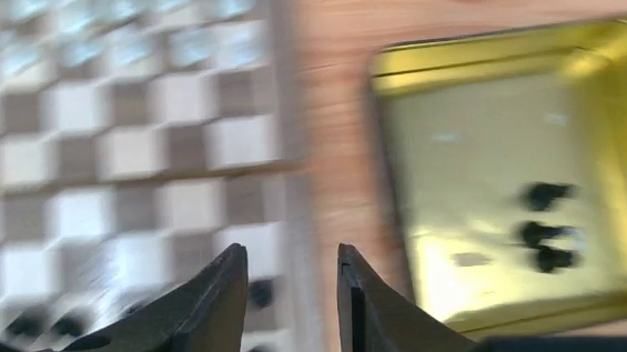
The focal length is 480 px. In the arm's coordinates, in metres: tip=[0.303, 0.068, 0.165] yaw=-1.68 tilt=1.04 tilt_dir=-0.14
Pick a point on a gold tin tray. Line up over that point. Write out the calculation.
Gold tin tray: at (513, 109)
Spot straight below the gripper: (289, 267)
Gap right in the picture ≈ 0.146 m
Gap up in the picture ≈ 0.106 m
Picture right, in the arm's axes = (cos(yaw), sin(yaw)) = (cos(-1.68), sin(-1.68)) = (-0.109, -0.994)
Picture up, in the arm's axes = (-sin(yaw), cos(yaw)) = (0.994, -0.109)
Move = gap right × picture right + gap up × picture up = 0.146 × (-0.109, -0.994) + 0.106 × (0.994, -0.109) = (0.089, -0.157) m
Target = tip + move = (0.303, 0.068) + (0.089, -0.157) = (0.392, -0.089) m
Length of the move = √(0.089² + (-0.157)²) = 0.180 m
Already lined up (within 0.02 m)? 0.180 ≥ 0.02, so no
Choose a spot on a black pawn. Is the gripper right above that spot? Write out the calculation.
Black pawn: at (542, 192)
Spot straight below the gripper: (289, 267)
Gap right in the picture ≈ 0.160 m
Gap up in the picture ≈ 0.049 m
Picture right, in the arm's axes = (cos(yaw), sin(yaw)) = (cos(-1.68), sin(-1.68)) = (-0.109, -0.994)
Picture up, in the arm's axes = (-sin(yaw), cos(yaw)) = (0.994, -0.109)
Move = gap right × picture right + gap up × picture up = 0.160 × (-0.109, -0.994) + 0.049 × (0.994, -0.109) = (0.031, -0.164) m
Target = tip + move = (0.303, 0.068) + (0.031, -0.164) = (0.334, -0.096) m
Length of the move = √(0.031² + (-0.164)²) = 0.167 m
Lined up (within 0.02 m)? 0.167 ≥ 0.02, so no
